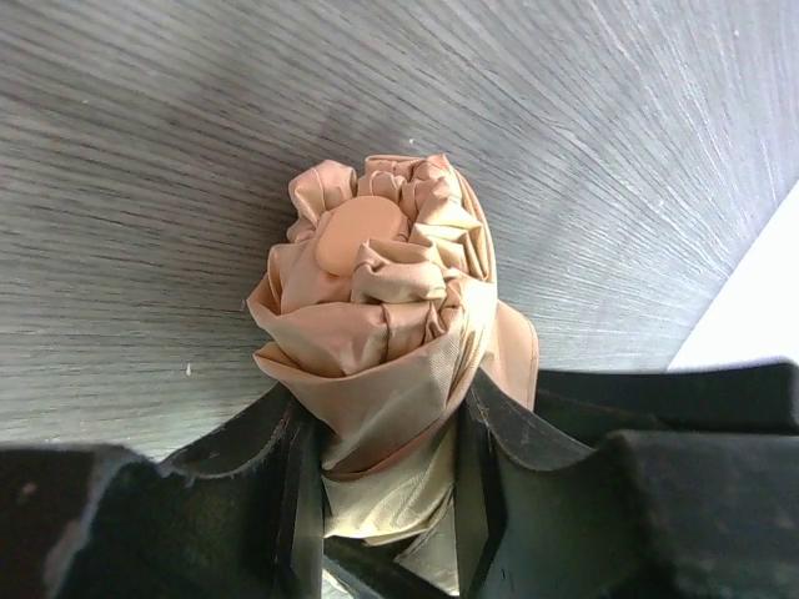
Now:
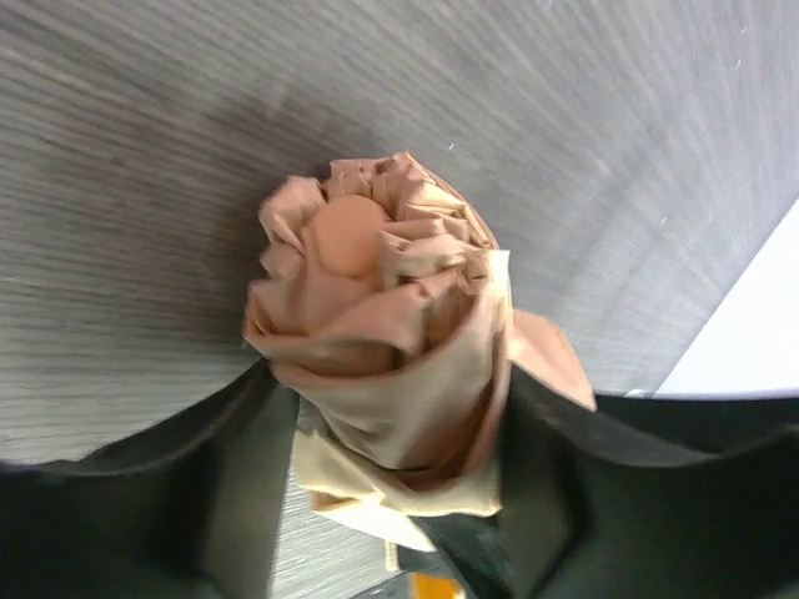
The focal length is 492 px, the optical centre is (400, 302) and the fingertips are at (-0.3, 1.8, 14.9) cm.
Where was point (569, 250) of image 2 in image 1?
[561, 241]
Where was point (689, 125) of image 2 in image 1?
[685, 100]
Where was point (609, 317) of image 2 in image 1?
[607, 306]
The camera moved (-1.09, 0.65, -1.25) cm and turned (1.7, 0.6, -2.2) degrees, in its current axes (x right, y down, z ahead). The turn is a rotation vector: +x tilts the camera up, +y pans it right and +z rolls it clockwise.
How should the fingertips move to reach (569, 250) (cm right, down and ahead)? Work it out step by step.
Same point in image 1: (561, 241)
Lens distortion: small, but the point shifts too little to triangulate reliably
Estimated depth ≈ 24.2 cm
Right of the camera = (x − centre x) × depth ÷ focal length = (569 − 400) × 24.2 ÷ 492 = 8.3 cm
Down from the camera = (y − centre y) × depth ÷ focal length = (250 − 302) × 24.2 ÷ 492 = -2.6 cm
From the fingertips = (right, down, depth) − fingertips = (8.3, -2.6, 24.2) − (-0.3, 1.8, 14.9) = (8.6, -4.4, 9.3) cm
Between the fingers? no
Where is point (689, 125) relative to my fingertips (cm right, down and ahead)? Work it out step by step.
Same point in image 1: (685, 100)
Lens distortion: small
Without the rotation = (685, 100) rotated by (-1.7, -0.6, 2.2) degrees = (682, 129)
Parallax in x = 682 − 689 = -7 px, too small to triangulate
Estimated depth ≈ 25.9 cm
Right of the camera ≈ 15.4 cm
Down from the camera ≈ -9.5 cm
From the fingertips = (right, down, depth) − fingertips = (15.4, -9.5, 25.9) − (-0.3, 1.8, 14.9) = (15.7, -11.3, 11.0) cm
Between the fingers? no
